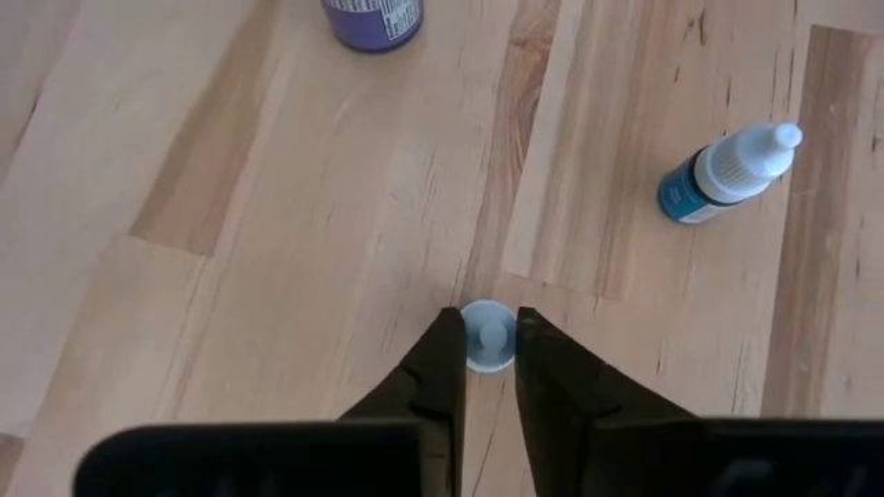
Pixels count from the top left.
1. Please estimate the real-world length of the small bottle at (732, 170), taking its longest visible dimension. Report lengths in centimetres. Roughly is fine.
Lengthwise, the small bottle at (732, 170) comes in at around 4 centimeters.
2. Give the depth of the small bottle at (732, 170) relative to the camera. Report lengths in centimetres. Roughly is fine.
The camera is separated from the small bottle at (732, 170) by 11 centimeters.
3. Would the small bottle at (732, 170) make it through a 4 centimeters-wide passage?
Yes
